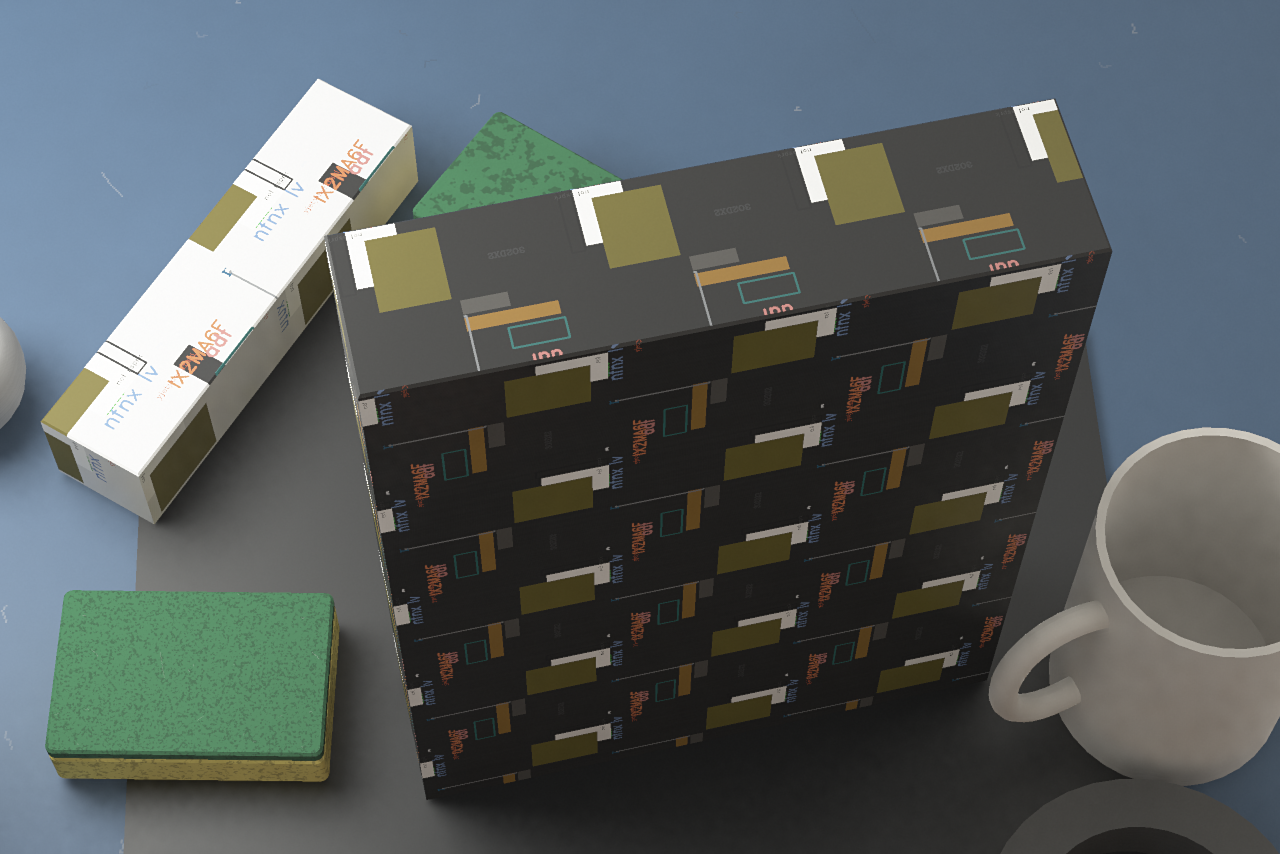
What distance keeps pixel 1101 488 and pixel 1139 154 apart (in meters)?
0.16

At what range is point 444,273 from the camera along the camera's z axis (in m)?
0.73

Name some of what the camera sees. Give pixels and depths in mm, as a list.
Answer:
- mug (1194, 584): 1001 mm
- sponge (194, 686): 955 mm

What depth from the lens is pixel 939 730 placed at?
0.98 m

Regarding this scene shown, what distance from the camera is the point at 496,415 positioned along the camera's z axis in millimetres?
735

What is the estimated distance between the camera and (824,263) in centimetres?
73.1

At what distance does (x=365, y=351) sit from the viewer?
28.21 inches

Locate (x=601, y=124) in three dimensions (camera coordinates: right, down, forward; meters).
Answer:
(-0.016, -0.124, 1.108)

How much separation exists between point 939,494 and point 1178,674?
0.11 meters

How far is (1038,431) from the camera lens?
32.25 inches

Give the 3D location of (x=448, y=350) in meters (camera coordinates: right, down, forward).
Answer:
(-0.051, -0.020, 0.717)

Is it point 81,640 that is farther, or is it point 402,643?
point 81,640

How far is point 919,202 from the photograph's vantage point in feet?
2.43

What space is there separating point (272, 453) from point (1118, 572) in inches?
12.60

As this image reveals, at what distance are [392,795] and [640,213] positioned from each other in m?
0.31

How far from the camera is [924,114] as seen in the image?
1.11 metres

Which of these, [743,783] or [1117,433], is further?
[1117,433]

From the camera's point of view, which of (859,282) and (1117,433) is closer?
(859,282)
